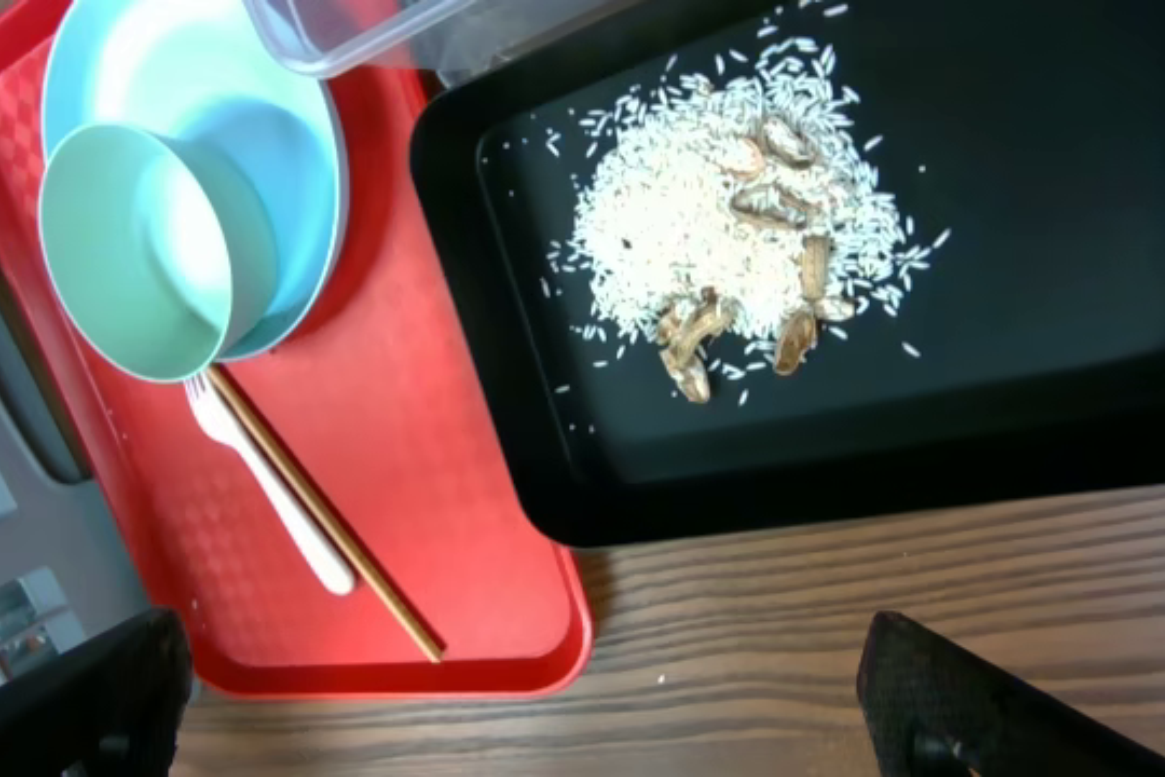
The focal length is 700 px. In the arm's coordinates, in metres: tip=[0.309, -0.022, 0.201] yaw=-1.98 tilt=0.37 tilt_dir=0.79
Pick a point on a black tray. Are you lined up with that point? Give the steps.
Black tray: at (1045, 98)
Going straight down, the gripper lands at: (701, 338)
Gap right in the picture ≈ 0.101 m
Gap up in the picture ≈ 0.086 m
Picture right, in the arm's axes = (cos(yaw), sin(yaw)) = (cos(-1.98), sin(-1.98)) = (-0.398, -0.917)
Picture up, in the arm's axes = (-sin(yaw), cos(yaw)) = (0.917, -0.398)
Move = gap right × picture right + gap up × picture up = 0.101 × (-0.398, -0.917) + 0.086 × (0.917, -0.398) = (0.039, -0.127) m
Target = tip + move = (0.309, -0.022) + (0.039, -0.127) = (0.348, -0.149) m
Distance to move = √(0.039² + (-0.127)²) = 0.133 m
Lined up (within 0.02 m)? 0.133 ≥ 0.02, so no
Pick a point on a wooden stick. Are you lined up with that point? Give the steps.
Wooden stick: at (236, 400)
Going straight down, the gripper lands at: (701, 338)
Gap right in the picture ≈ -0.245 m
Gap up in the picture ≈ -0.058 m
Picture right, in the arm's axes = (cos(yaw), sin(yaw)) = (cos(-1.98), sin(-1.98)) = (-0.398, -0.917)
Picture up, in the arm's axes = (-sin(yaw), cos(yaw)) = (0.917, -0.398)
Move = gap right × picture right + gap up × picture up = -0.245 × (-0.398, -0.917) + (-0.058) × (0.917, -0.398) = (0.044, 0.248) m
Target = tip + move = (0.309, -0.022) + (0.044, 0.248) = (0.353, 0.226) m
Distance to move = √(0.044² + 0.248²) = 0.252 m
Lined up (within 0.02 m)? 0.252 ≥ 0.02, so no
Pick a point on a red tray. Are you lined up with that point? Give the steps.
Red tray: at (365, 396)
Going straight down, the gripper lands at: (701, 338)
Gap right in the picture ≈ -0.165 m
Gap up in the picture ≈ -0.047 m
Picture right, in the arm's axes = (cos(yaw), sin(yaw)) = (cos(-1.98), sin(-1.98)) = (-0.398, -0.917)
Picture up, in the arm's axes = (-sin(yaw), cos(yaw)) = (0.917, -0.398)
Move = gap right × picture right + gap up × picture up = -0.165 × (-0.398, -0.917) + (-0.047) × (0.917, -0.398) = (0.023, 0.170) m
Target = tip + move = (0.309, -0.022) + (0.023, 0.170) = (0.332, 0.148) m
Distance to move = √(0.023² + 0.170²) = 0.172 m
Lined up (within 0.02 m)? 0.172 ≥ 0.02, so no
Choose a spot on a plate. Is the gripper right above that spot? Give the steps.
Plate: at (165, 65)
Going straight down, the gripper lands at: (701, 338)
Gap right in the picture ≈ -0.263 m
Gap up in the picture ≈ 0.111 m
Picture right, in the arm's axes = (cos(yaw), sin(yaw)) = (cos(-1.98), sin(-1.98)) = (-0.398, -0.917)
Picture up, in the arm's axes = (-sin(yaw), cos(yaw)) = (0.917, -0.398)
Move = gap right × picture right + gap up × picture up = -0.263 × (-0.398, -0.917) + 0.111 × (0.917, -0.398) = (0.206, 0.197) m
Target = tip + move = (0.309, -0.022) + (0.206, 0.197) = (0.515, 0.175) m
Distance to move = √(0.206² + 0.197²) = 0.285 m
Lined up (within 0.02 m)? 0.285 ≥ 0.02, so no
